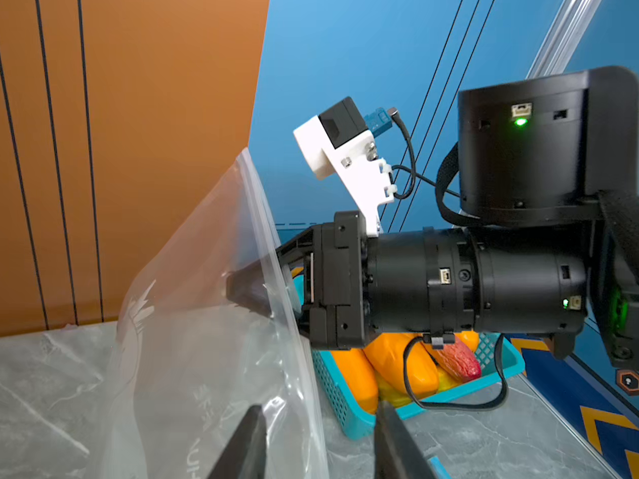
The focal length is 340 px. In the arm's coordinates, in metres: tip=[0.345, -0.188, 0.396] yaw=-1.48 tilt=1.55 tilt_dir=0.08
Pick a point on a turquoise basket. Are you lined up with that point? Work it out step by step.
Turquoise basket: pixel (361, 422)
Going straight down, the gripper lands: below the image
Error right in the image: about 0.130 m
Error up in the image: about 0.201 m
Image right, in the arm's axes = (cos(yaw), sin(yaw)) = (cos(-1.48), sin(-1.48)) = (0.091, -0.996)
Image up, in the arm's axes = (-sin(yaw), cos(yaw)) = (0.996, 0.091)
Move = error right * image right + error up * image up = 0.130 * (0.091, -0.996) + 0.201 * (0.996, 0.091) = (0.212, -0.111) m
Target = tip + move = (0.345, -0.188) + (0.212, -0.111) = (0.557, -0.299) m
Length of the move = sqrt(0.212^2 + (-0.111)^2) = 0.239 m
Lined up (within 0.02 m)? 0.239 >= 0.02, so no
